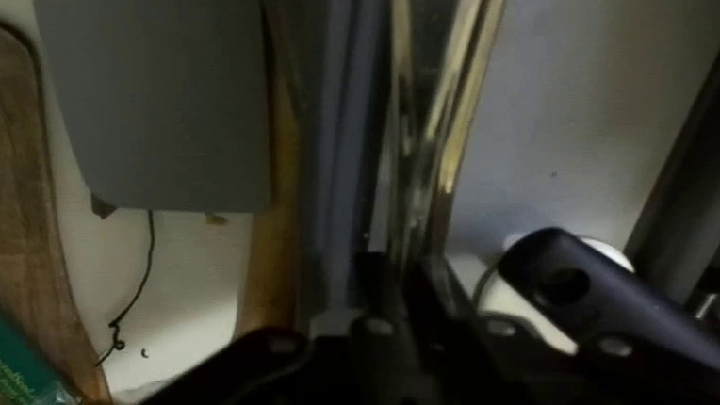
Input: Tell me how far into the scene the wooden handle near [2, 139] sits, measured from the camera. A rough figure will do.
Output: It's 193 mm away.
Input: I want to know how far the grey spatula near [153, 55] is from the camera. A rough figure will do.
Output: Looks like 167 mm.
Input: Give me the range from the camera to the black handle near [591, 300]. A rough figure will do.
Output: It's 201 mm away.
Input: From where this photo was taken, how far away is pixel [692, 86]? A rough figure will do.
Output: Maybe 195 mm.
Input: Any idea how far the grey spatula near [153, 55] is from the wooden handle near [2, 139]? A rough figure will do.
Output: Estimated: 62 mm.
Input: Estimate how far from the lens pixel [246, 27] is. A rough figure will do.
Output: Roughly 164 mm.
